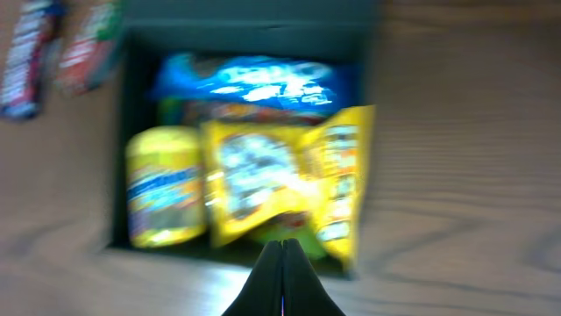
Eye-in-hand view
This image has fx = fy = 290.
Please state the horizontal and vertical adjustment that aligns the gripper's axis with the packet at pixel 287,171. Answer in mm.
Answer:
right by 6 mm, then down by 34 mm
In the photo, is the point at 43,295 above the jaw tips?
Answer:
no
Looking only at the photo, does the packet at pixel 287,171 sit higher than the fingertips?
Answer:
yes
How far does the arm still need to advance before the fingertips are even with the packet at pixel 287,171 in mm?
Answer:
130 mm
